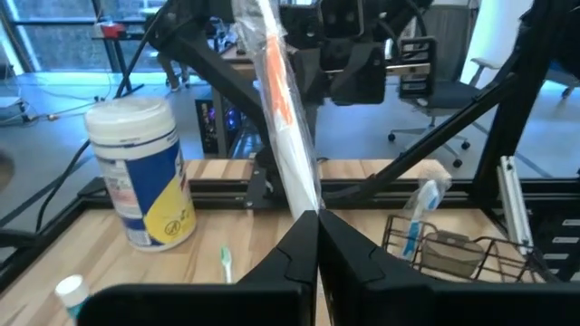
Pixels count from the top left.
> real length of the white-lidded canister at (130, 122)? Give it in cm. Just the number.
22.5
> Please compare the white-lidded canister at (130, 122) and the toothbrush at (227, 254) and say which is nearer to the camera.
white-lidded canister
